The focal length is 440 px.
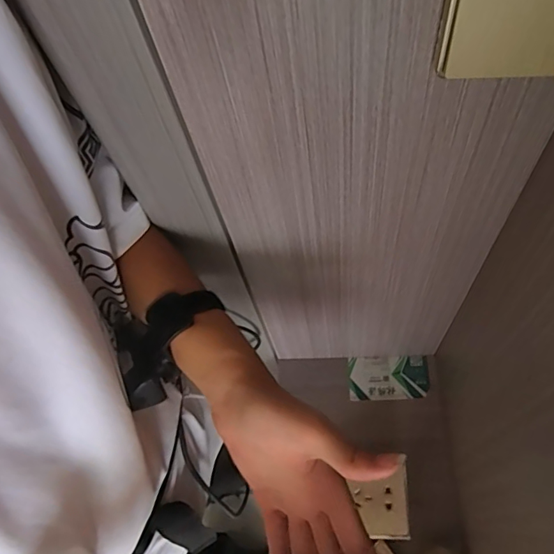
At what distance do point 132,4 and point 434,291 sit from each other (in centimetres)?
37.9

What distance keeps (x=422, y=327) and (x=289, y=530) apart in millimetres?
318

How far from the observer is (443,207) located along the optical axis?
33.7 cm

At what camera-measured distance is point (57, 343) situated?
0.905ft

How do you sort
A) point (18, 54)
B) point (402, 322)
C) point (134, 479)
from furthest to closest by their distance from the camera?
point (402, 322) > point (134, 479) > point (18, 54)

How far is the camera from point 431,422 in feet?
2.064

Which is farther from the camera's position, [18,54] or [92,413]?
[92,413]

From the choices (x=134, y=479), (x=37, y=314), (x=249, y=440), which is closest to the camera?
(x=37, y=314)

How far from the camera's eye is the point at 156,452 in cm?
40.8

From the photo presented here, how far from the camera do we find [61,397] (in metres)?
0.295

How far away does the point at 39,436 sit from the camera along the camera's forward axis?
0.966 ft

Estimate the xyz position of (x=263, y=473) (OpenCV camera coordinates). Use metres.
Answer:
(-0.007, 0.140, 0.331)

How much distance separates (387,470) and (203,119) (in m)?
0.246

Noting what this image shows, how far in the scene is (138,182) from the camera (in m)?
0.359

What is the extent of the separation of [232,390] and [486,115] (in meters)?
0.251

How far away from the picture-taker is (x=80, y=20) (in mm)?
243

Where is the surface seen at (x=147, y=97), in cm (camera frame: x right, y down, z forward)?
(-7.8, -11.2, 28.2)

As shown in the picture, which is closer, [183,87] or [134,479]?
[183,87]

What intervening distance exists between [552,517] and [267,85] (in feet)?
1.525

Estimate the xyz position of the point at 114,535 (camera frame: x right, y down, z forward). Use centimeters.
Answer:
(-11.7, 19.2, 36.4)

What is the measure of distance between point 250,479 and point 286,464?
0.049 m

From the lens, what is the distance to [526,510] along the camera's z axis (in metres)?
0.424

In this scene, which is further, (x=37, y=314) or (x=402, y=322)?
(x=402, y=322)
